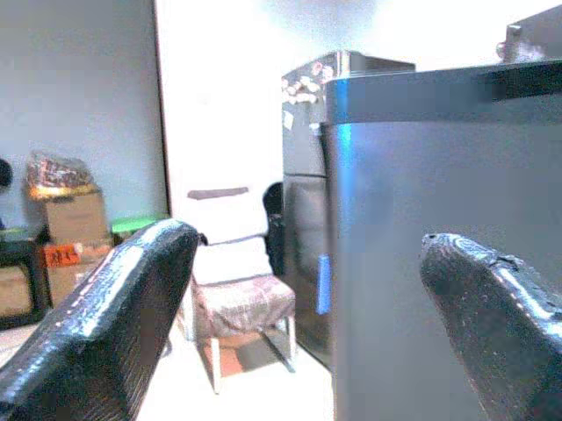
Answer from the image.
From the camera, how far is pixel (138, 235) (centimeters)?

8 cm

From the camera, how far is pixel (479, 361) (centimeters)?

8 cm

Work out how far pixel (145, 296) is from the camera's viewpoint. In centimeters, please.

7 cm

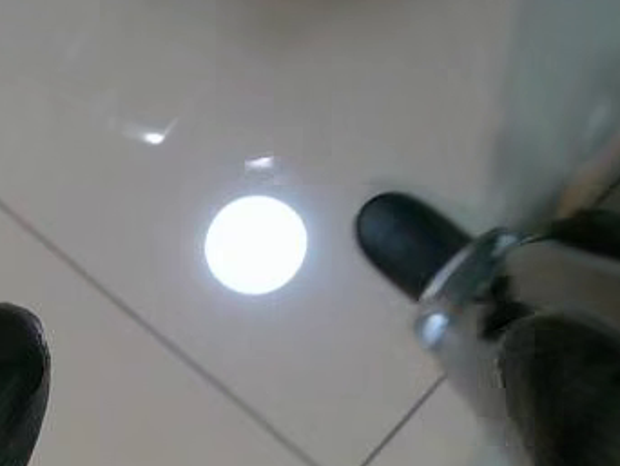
From the camera, how far is pixel (283, 231) (centimeters)?

66 cm

From the camera, how far is pixel (426, 158) (centimeters)?

64 cm

Work out how far pixel (49, 252) is from the camera's viewpoint. In centimeters, please.

68 cm

